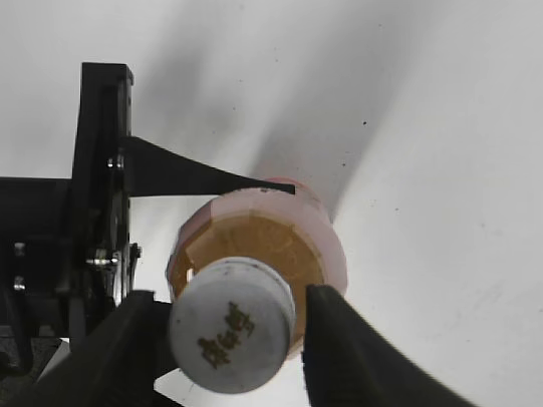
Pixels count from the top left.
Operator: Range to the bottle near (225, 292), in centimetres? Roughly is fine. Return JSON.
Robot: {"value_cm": 12}
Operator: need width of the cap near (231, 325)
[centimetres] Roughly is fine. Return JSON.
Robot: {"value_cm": 3}
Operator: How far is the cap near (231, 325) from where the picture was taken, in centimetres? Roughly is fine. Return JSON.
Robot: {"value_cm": 12}
